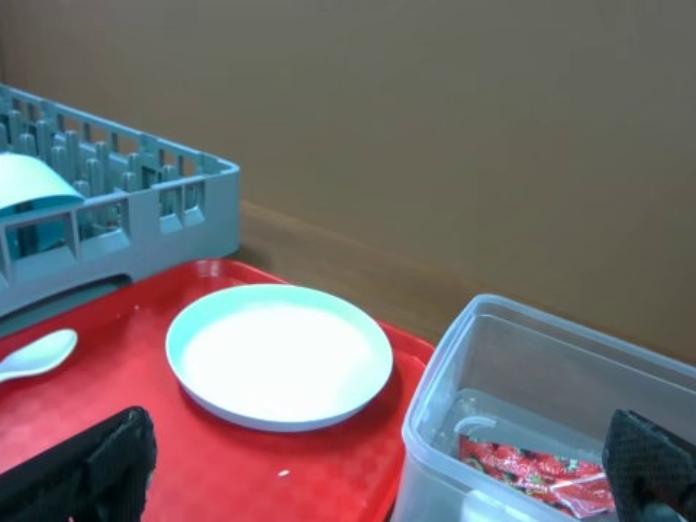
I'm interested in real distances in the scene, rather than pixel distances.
[request] Please compute the straight-line distance between the point at (251, 147) and the point at (411, 419). Reply in plain English.
[reply] A string stretched from the point at (251, 147) to the point at (411, 419) would measure 57.2 cm.
[request] How much distance separates the camera from the point at (218, 224)? Reply in plain English.
[reply] The image puts the point at (218, 224) at a depth of 53.5 cm.
[request] For this image, determine the depth of the point at (322, 266). Reply in plain English.
[reply] The point at (322, 266) sits 58.6 cm from the camera.
